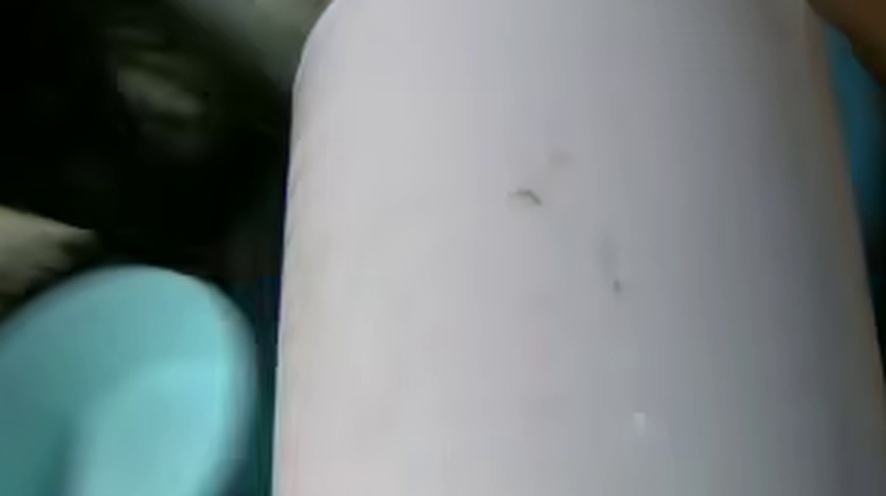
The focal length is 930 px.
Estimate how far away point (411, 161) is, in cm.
8.7
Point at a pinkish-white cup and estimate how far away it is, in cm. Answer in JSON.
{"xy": [577, 302], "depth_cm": 7.9}
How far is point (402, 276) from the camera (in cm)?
8.3
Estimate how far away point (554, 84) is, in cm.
8.7
